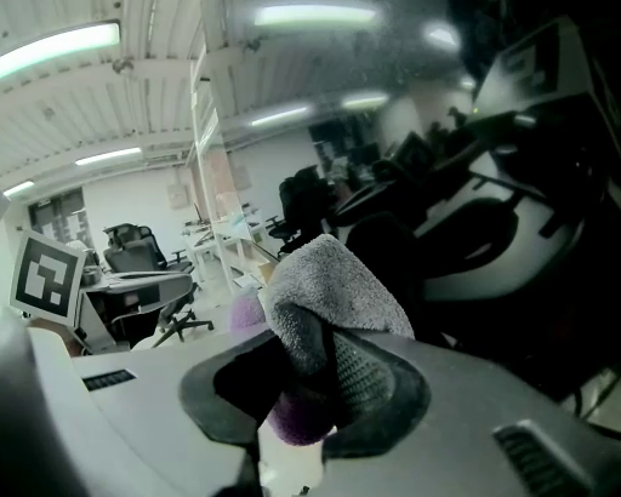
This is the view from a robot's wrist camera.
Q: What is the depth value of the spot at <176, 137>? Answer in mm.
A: Somewhere near 3006 mm.
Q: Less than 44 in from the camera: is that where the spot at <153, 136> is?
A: no
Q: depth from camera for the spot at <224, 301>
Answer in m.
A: 2.329 m, roughly.
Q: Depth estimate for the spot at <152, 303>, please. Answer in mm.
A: Its depth is about 158 mm.
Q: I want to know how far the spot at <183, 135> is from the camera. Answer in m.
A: Somewhere near 3.082 m.
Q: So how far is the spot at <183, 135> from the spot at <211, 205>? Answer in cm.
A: roughly 386.1 cm
